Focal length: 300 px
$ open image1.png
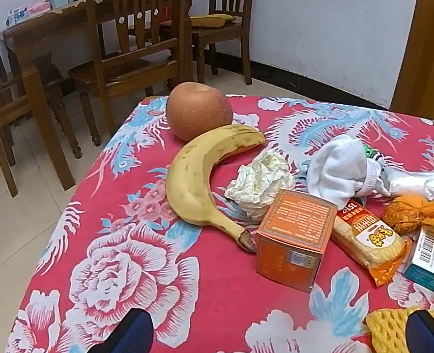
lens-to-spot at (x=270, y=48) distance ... 1804 millimetres
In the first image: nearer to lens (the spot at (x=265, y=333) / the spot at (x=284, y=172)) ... the spot at (x=265, y=333)
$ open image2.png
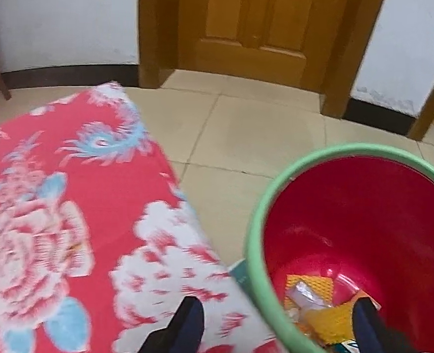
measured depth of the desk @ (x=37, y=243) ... 202 millimetres
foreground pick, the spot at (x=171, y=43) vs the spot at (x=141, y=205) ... the spot at (x=141, y=205)
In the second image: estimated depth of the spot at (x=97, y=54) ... 1365 millimetres
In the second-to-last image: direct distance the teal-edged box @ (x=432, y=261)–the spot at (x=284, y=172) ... 135 millimetres
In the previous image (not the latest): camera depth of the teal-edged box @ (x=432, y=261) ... 179 millimetres
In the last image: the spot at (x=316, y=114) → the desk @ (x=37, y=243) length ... 1313 millimetres
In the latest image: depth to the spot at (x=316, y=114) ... 1326 millimetres
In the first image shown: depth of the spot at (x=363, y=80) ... 1423 millimetres
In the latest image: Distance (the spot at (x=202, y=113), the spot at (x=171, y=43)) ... 456 millimetres
